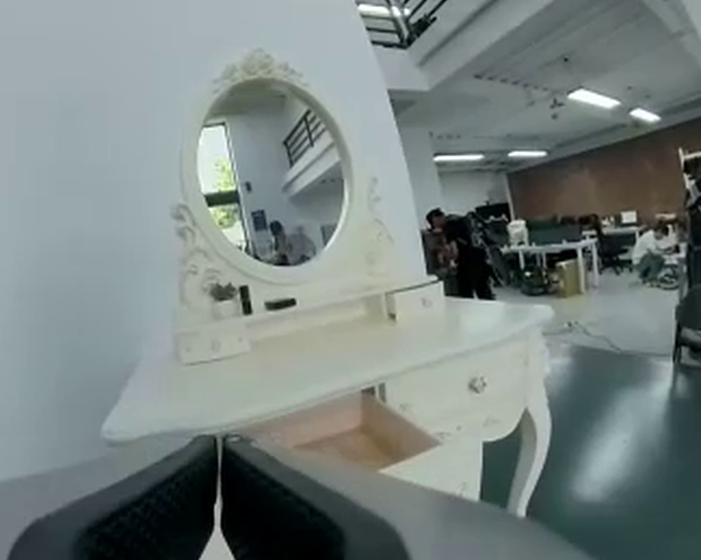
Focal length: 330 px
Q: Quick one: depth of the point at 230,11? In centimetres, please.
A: 86.4
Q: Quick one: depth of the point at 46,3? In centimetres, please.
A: 54.6
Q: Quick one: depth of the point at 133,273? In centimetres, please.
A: 73.5
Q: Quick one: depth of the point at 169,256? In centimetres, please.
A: 78.6
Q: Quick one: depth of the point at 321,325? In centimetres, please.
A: 95.1
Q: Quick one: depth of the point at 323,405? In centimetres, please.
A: 60.1
